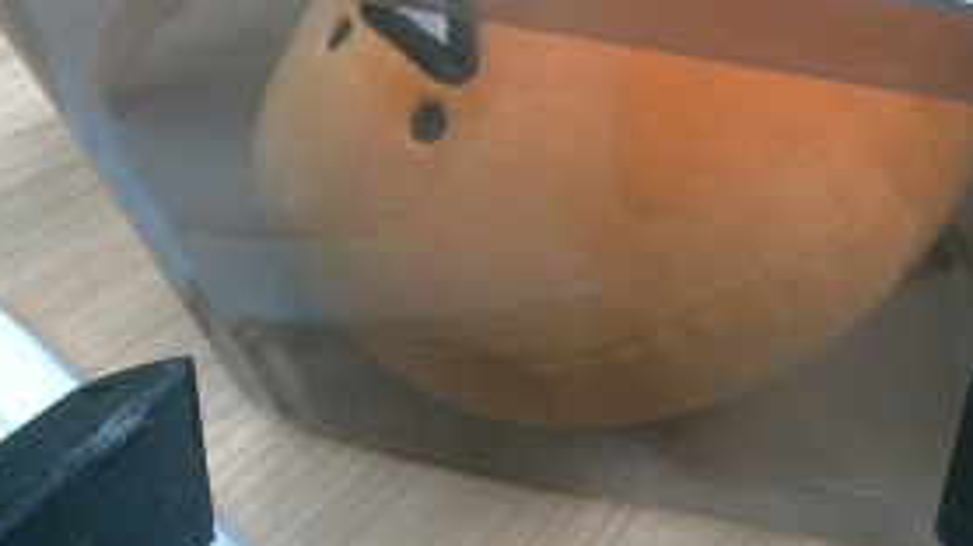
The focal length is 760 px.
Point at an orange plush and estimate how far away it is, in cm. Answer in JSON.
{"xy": [593, 225], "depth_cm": 9.3}
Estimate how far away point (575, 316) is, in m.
0.120
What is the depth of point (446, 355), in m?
0.139
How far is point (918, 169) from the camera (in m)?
0.074
